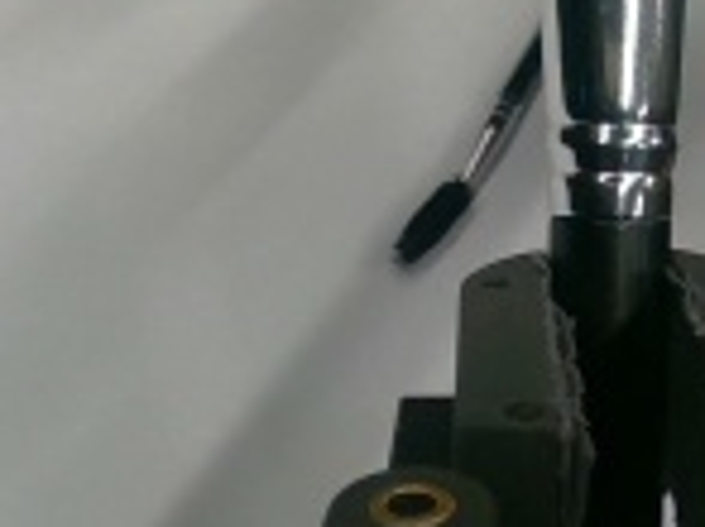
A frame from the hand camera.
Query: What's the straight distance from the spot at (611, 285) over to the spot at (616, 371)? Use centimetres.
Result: around 0.8 centimetres
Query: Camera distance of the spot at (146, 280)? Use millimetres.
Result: around 206 millimetres
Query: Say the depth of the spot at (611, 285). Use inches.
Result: around 3.5 inches
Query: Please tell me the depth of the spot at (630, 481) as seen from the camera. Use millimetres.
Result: around 87 millimetres
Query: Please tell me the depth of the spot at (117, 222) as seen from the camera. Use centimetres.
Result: around 21.4 centimetres
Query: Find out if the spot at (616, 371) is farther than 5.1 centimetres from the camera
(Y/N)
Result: Y
